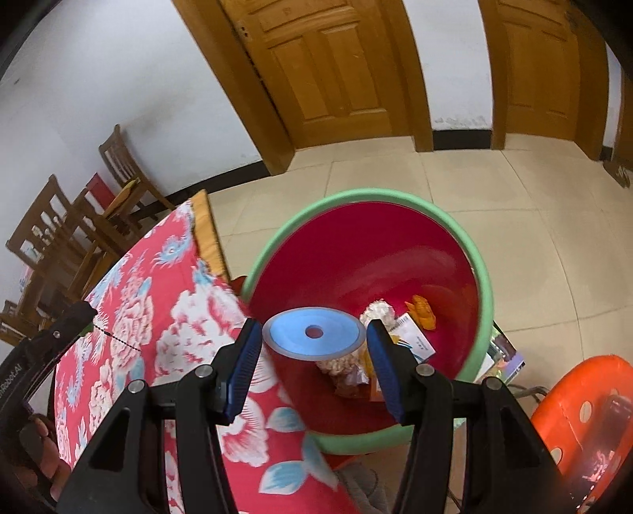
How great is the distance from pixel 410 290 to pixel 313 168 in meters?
1.176

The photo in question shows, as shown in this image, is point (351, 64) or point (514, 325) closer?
point (514, 325)

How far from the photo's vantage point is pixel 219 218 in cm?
140.8

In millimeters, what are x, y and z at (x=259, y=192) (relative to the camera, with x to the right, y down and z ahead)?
(-334, -421, 1410)

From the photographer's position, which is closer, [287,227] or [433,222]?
[433,222]

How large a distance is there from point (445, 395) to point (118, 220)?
191.0cm

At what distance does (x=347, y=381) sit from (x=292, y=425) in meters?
0.244

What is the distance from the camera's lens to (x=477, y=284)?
0.511 feet

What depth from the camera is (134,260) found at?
1.134 feet

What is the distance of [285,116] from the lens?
1.354 m

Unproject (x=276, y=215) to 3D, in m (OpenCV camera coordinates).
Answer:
(-0.192, -0.238, 1.214)

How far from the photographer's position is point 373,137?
133.6 centimetres

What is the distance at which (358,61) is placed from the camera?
95.9 cm

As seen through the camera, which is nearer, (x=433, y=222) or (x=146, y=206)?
(x=433, y=222)

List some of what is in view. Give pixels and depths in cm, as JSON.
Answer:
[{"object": "snack bag", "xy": [340, 366], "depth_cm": 36.0}, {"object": "orange scrap", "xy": [423, 310], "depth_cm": 33.9}, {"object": "printed card", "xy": [414, 340], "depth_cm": 35.5}, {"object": "blue disc", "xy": [313, 333], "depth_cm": 12.6}, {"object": "red basin", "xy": [481, 273], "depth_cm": 15.2}, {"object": "crumpled white wad", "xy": [378, 310], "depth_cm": 36.9}]

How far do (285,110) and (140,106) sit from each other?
1.022m

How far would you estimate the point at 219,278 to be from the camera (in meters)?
0.222

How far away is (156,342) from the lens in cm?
20.9
